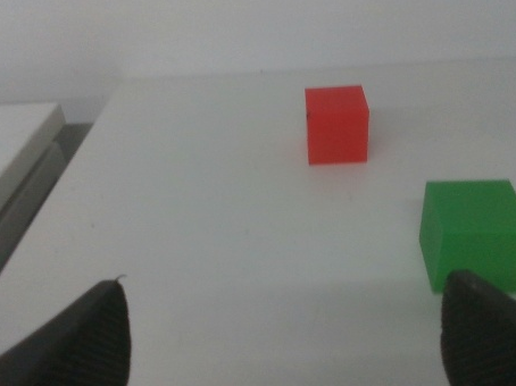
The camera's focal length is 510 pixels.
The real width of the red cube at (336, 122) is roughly two inches.
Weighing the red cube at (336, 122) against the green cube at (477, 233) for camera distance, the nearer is the green cube.
